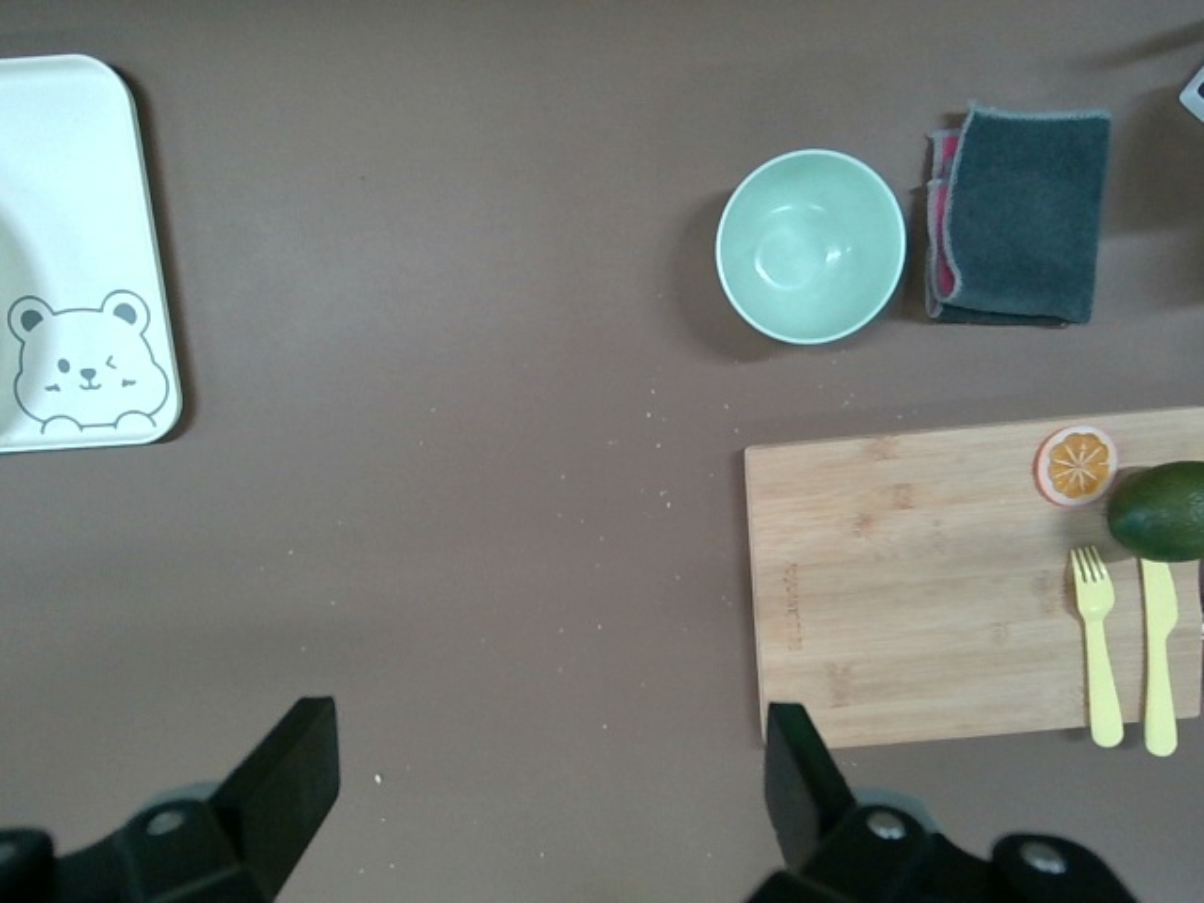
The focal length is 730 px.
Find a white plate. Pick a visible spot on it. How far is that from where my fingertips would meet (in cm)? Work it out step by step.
Where the fingertips would meet: pixel (558, 719), depth: about 16.4 cm
White plate: pixel (89, 377), depth: about 53.4 cm
Forward = object depth - fingertip depth = 53.4 - 16.4 = 37.0 cm
Right of the fingertips: about -37.2 cm
Down from the fingertips: about -11.7 cm
Distance = sqrt(forward^2 + right^2 + down^2) = sqrt(37.0^2 + (-37.2)^2 + (-11.7)^2) = 53.8 cm
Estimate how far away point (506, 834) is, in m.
0.589
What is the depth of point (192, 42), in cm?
49.8
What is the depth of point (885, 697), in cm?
55.0
